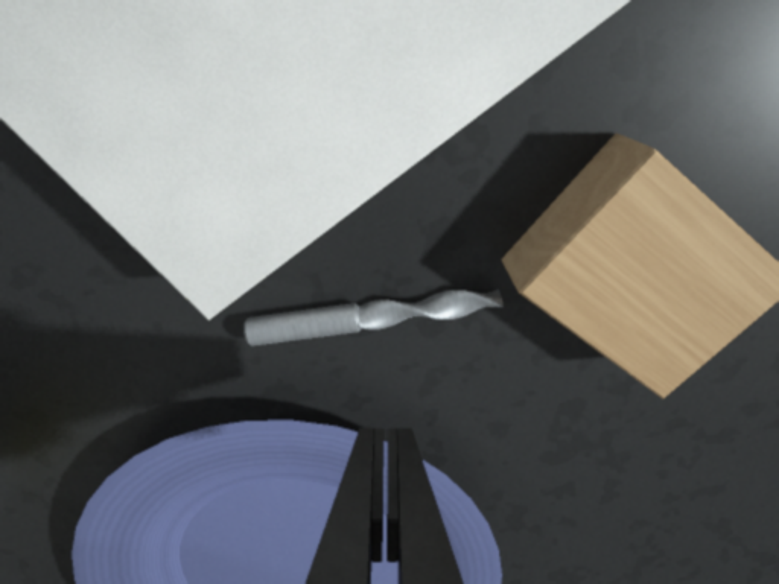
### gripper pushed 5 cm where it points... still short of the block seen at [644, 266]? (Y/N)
N.

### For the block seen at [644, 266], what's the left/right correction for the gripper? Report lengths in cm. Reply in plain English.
I'd say 6.6 cm to the right.

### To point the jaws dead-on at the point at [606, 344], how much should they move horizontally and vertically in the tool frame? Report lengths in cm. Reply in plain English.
Correction is 6.0 cm to the right and 1.4 cm up.

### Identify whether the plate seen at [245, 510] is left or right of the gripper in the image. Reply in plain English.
left

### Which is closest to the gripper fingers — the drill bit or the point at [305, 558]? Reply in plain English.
The drill bit sits closer.

